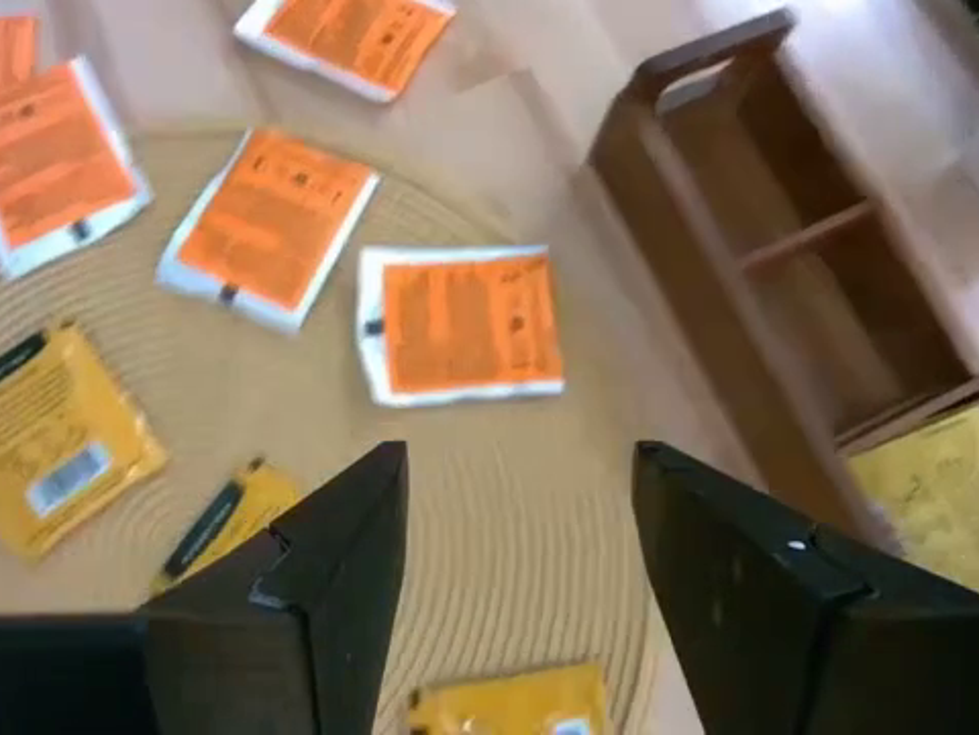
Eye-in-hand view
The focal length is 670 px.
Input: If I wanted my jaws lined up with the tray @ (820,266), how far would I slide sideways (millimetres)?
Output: right: 145 mm
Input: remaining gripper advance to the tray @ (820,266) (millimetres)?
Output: ~194 mm
